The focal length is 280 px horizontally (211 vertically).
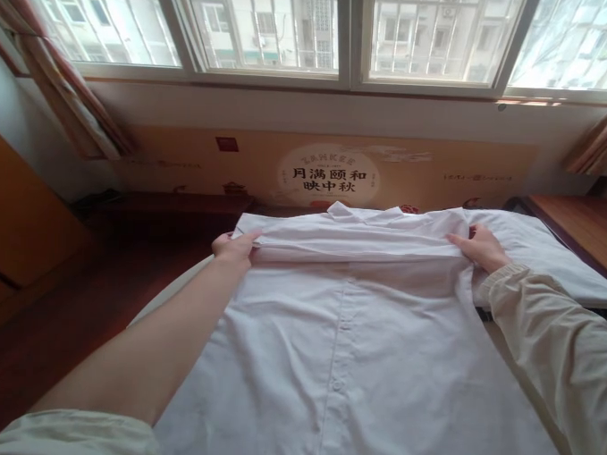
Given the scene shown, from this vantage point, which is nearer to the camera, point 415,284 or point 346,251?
point 415,284

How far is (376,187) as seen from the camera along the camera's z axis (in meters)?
1.478

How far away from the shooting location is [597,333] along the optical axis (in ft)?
0.791

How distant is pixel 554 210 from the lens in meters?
1.053

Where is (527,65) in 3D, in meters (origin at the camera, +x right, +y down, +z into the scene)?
(0.949, -0.927, 0.978)

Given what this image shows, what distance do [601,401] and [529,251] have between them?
32.5 centimetres

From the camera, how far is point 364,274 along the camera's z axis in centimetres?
53.0

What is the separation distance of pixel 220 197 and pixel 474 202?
4.871ft

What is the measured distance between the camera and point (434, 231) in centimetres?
57.4

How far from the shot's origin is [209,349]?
1.499ft

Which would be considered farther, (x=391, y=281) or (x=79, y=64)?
(x=79, y=64)

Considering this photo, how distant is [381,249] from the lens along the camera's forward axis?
1.747 feet

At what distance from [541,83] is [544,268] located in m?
1.263

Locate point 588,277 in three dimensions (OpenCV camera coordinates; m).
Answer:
(0.477, 0.116, 0.390)

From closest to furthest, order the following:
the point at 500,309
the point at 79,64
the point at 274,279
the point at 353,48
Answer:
1. the point at 500,309
2. the point at 274,279
3. the point at 353,48
4. the point at 79,64

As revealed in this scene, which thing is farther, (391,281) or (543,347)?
(391,281)

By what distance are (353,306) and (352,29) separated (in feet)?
4.344

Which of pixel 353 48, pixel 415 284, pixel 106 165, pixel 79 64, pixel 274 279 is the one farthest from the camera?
pixel 106 165

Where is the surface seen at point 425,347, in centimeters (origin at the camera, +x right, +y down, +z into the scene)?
(17.6, 23.1, 39.5)

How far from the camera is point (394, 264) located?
0.533m

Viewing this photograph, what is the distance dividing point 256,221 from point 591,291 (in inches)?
24.81

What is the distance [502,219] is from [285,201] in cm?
135.1

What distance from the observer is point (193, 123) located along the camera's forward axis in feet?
4.746
